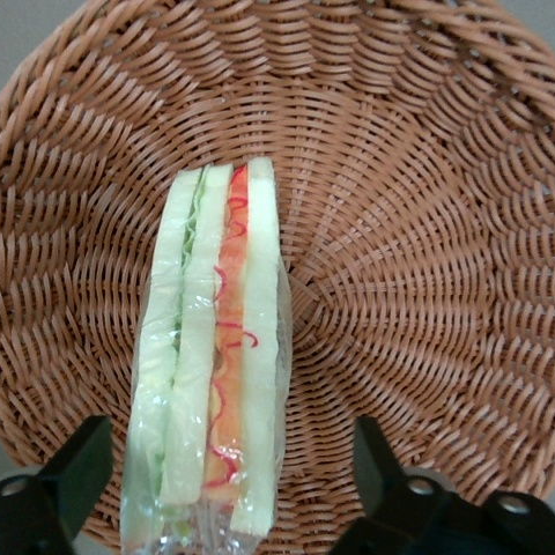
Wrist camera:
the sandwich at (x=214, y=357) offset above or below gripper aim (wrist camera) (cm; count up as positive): 3.0
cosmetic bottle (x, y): No cosmetic bottle in view
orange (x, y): Not in this picture
